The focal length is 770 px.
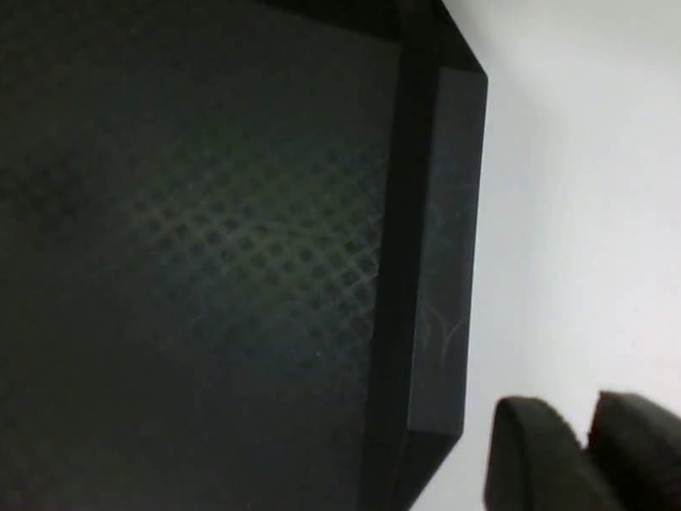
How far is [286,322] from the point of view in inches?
14.11

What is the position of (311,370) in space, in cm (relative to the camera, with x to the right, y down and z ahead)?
(-1.3, 5.3, 35.7)

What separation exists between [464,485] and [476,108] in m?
0.18

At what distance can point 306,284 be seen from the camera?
36.4 centimetres

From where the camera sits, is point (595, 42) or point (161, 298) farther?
point (595, 42)

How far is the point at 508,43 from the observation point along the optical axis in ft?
1.40

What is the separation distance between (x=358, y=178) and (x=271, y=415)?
0.12 metres

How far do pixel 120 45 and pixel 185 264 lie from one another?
0.368 feet

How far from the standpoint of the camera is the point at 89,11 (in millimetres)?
368

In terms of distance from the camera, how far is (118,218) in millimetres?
351

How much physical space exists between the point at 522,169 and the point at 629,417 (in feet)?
1.06

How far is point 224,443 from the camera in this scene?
34.1cm

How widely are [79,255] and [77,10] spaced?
12.1 centimetres

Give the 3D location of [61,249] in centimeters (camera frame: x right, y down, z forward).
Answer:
(-12.6, -0.2, 34.2)

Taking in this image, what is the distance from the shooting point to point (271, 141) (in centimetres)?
37.5

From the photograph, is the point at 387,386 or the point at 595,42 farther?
the point at 595,42

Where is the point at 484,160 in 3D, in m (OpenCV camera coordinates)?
(0.075, -0.050, 0.409)

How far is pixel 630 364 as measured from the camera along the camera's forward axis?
0.40 m

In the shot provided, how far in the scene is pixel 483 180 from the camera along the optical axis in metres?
0.41

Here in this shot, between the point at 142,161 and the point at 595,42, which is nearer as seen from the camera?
the point at 142,161

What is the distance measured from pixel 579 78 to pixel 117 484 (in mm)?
315
